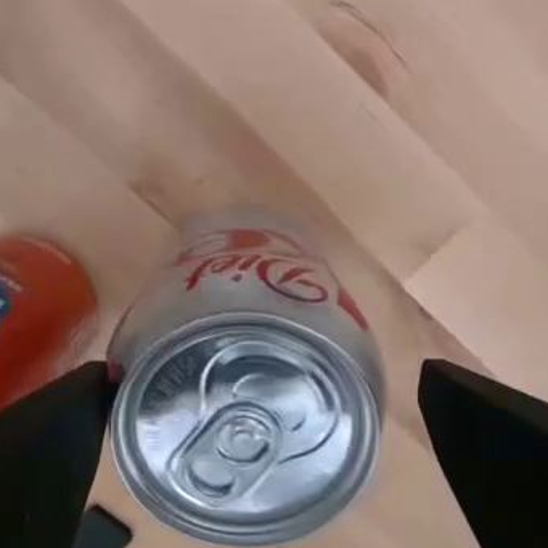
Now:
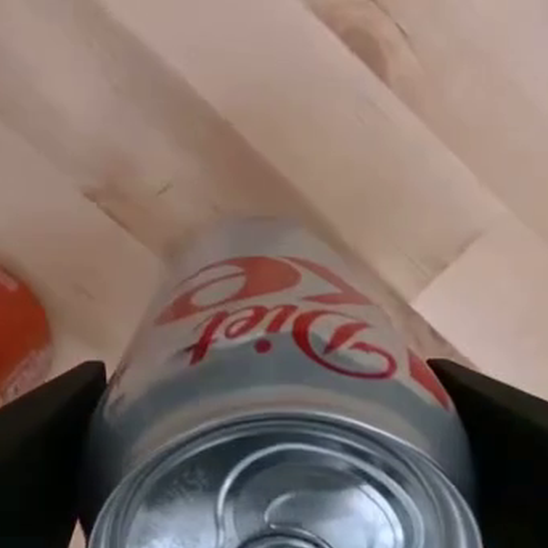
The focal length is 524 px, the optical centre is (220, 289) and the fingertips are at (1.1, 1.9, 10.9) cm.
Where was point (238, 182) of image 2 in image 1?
[259, 178]
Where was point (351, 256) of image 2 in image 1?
[353, 242]
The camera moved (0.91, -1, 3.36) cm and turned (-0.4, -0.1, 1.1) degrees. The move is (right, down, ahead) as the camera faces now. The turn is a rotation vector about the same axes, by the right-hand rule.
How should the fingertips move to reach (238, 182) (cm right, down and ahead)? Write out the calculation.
Same point in image 1: (259, 178)
Lens distortion: small
Corrected for the turn = (259, 178) rotated by (0.4, 0.1, -1.1) degrees = (258, 173)
Disparity in x = 258 - 238 = 20 px
Pixels from centre = 258 - 220 = 38 px
Depth = (focal length * move right - pixels from centre * move ahead) / disparity = (524 * 0.91 - 38 * 3.36) / 20 = (476.84 - 127.68) / 20 = 349.16 / 20 = 17.5 cm
Right of the camera = (x - centre x) * depth / focal length = (238 - 220) * 17.5 / 524 = 0.6 cm
Down from the camera = (y - centre y) * depth / focal length = (182 - 289) * 17.5 / 524 = -3.6 cm
From the fingertips = (right, down, depth) - fingertips = (0.6, -3.6, 17.5) - (1.1, 1.9, 10.9) = (-0.5, -5.5, 6.6) cm
Would closing now pinch that exact spot? no
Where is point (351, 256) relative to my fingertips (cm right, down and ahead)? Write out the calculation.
Same point in image 1: (353, 242)
Lens distortion: small
Corrected for the turn = (353, 242) rotated by (0.4, 0.1, -1.1) degrees = (353, 236)
Disparity in y = 236 - 256 = -20 px
Pixels from centre = 236 - 289 = -53 px
Depth = (focal length * move down - pixels from centre * move ahead) / disparity = (524 * (-1) - (-53) * 3.36) / (-20) = (-524 - (-178.08)) / (-20) = -345.92 / (-20) = 17.3 cm
Right of the camera = (x - centre x) * depth / focal length = (351 - 220) * 17.3 / 524 = 4.3 cm
Down from the camera = (y - centre y) * depth / focal length = (256 - 289) * 17.3 / 524 = -1.1 cm
From the fingertips = (right, down, depth) - fingertips = (4.3, -1.1, 17.3) - (1.1, 1.9, 10.9) = (3.2, -3.0, 6.4) cm
Would closing now pinch that exact spot? no
